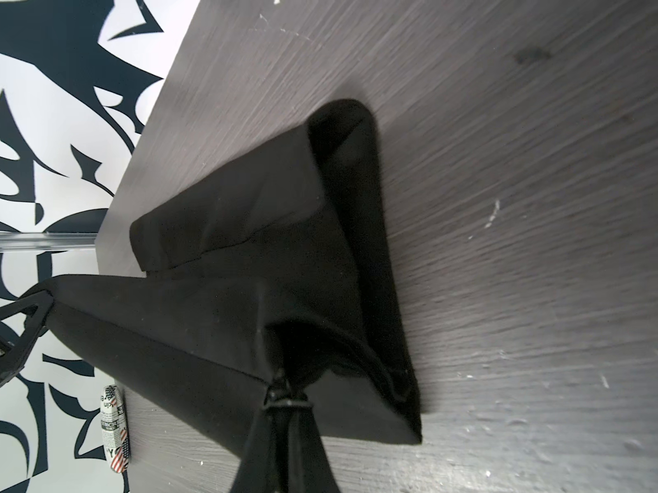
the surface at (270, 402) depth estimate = 8 centimeters.
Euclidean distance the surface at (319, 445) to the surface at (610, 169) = 13 centimeters.
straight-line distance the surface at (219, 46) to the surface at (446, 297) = 29 centimeters.
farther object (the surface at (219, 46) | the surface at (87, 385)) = The surface at (87, 385).
